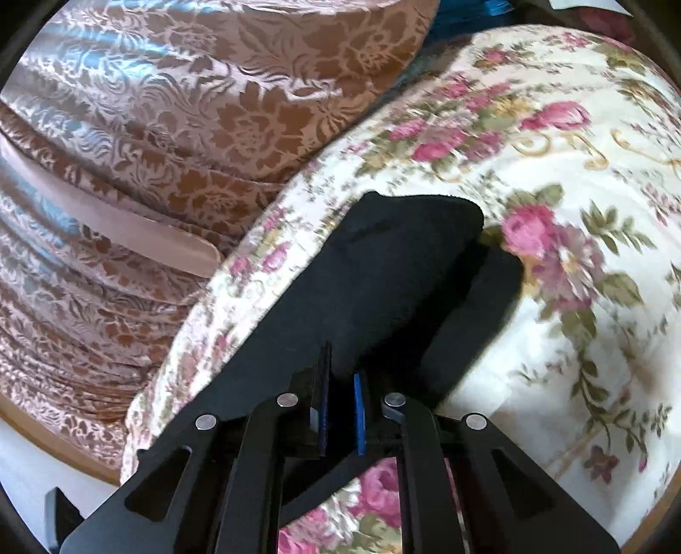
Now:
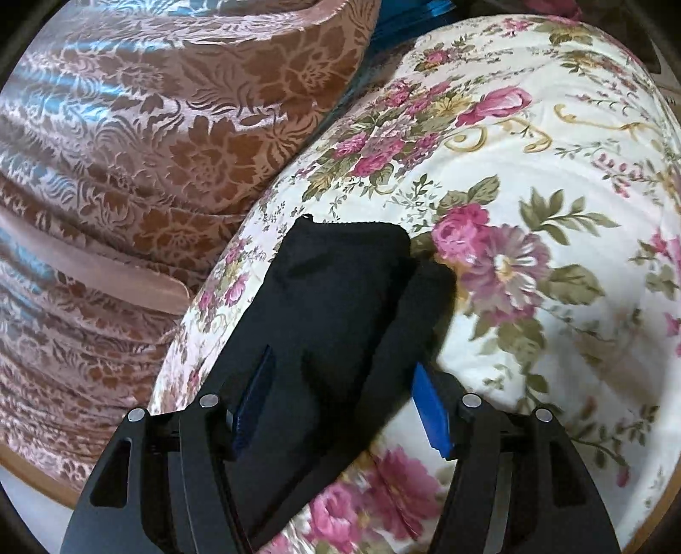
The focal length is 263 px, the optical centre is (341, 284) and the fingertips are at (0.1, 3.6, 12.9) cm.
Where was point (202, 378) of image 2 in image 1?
[233, 344]
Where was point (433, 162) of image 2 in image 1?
[500, 160]
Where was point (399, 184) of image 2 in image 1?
[465, 175]
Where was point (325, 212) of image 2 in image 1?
[382, 191]
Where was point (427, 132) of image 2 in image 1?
[490, 129]
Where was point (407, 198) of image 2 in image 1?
[474, 190]
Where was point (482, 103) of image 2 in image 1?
[545, 113]
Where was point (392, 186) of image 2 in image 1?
[455, 175]
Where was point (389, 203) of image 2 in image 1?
[455, 191]
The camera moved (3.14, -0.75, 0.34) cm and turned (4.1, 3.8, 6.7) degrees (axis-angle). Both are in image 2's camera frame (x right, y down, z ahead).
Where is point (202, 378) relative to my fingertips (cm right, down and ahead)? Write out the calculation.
Match in image 1: (233, 344)
Lens distortion: too large to triangulate
Depth by eye ≈ 29.6 cm
Right of the camera ≈ -18.2 cm
Down from the camera ≈ 12.3 cm
From the fingertips = (right, down, depth) - fingertips = (-18.2, 12.3, 29.6) - (0.1, 3.6, 12.9) = (-18.3, 8.7, 16.7) cm
Between the fingers? no
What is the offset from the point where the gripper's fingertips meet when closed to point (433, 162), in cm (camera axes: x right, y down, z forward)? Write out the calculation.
Match in image 1: (500, 160)
Lens distortion: too large to triangulate
Depth by eye ≈ 16.7 cm
Right of the camera ≈ 6.6 cm
Down from the camera ≈ -8.8 cm
From the fingertips = (right, down, depth) - fingertips = (6.6, -8.8, 16.7) - (0.1, 3.6, 12.9) = (6.5, -12.4, 3.8) cm
Between the fingers? no
